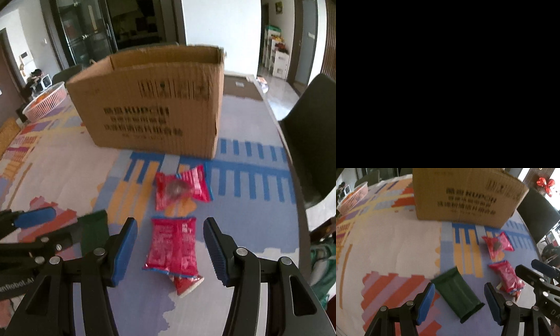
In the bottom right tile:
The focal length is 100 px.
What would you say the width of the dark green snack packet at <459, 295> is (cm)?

Probably around 4.7 cm.

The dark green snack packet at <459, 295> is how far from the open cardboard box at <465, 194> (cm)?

Roughly 18.4 cm in a straight line.

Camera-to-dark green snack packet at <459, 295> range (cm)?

15.4 cm, roughly.

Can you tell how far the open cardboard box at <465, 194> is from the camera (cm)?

15.7 cm.

